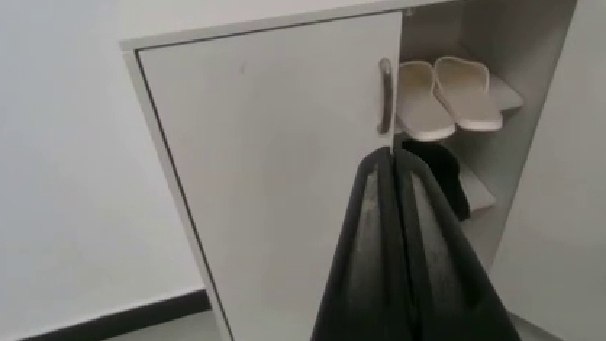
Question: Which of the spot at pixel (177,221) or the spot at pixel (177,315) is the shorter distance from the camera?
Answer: The spot at pixel (177,221)

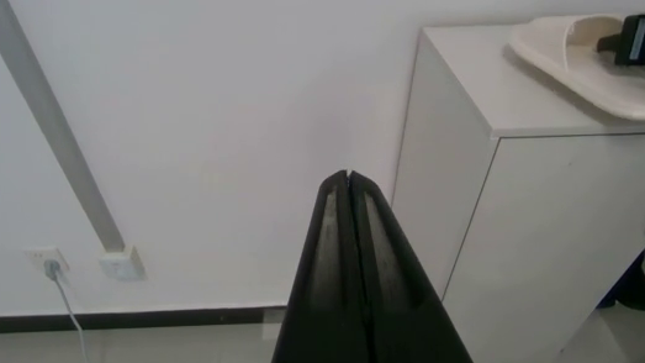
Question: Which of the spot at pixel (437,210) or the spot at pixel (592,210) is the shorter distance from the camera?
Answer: The spot at pixel (592,210)

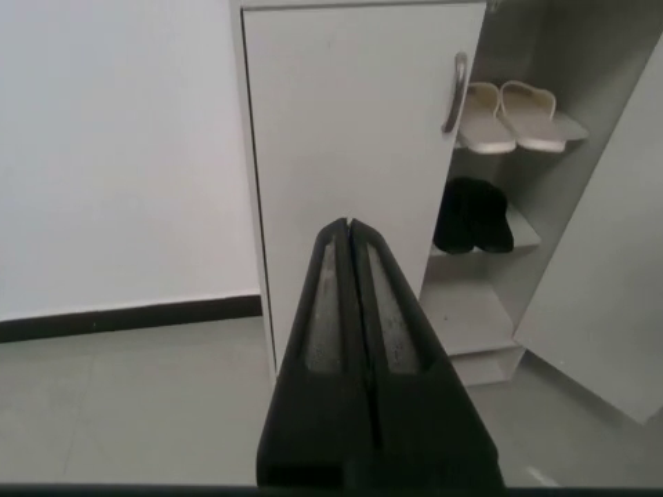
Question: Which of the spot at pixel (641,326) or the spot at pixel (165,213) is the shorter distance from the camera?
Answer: The spot at pixel (641,326)

